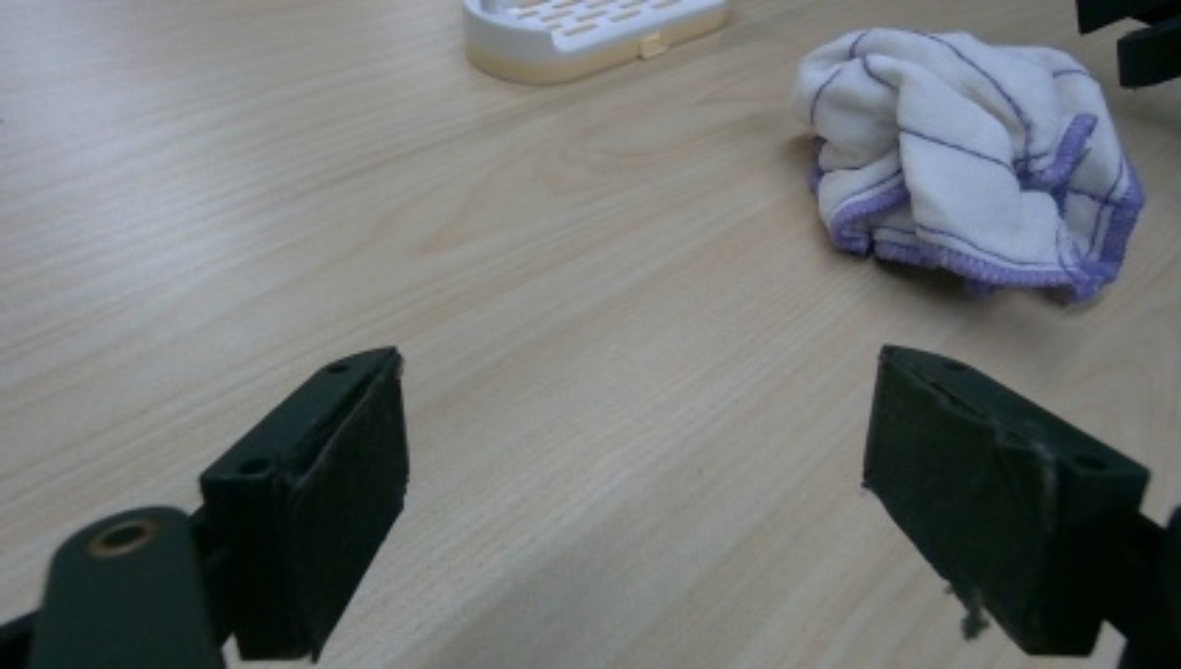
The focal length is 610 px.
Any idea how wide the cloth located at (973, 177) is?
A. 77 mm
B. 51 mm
A.
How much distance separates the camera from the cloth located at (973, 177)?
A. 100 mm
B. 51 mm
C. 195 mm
C.
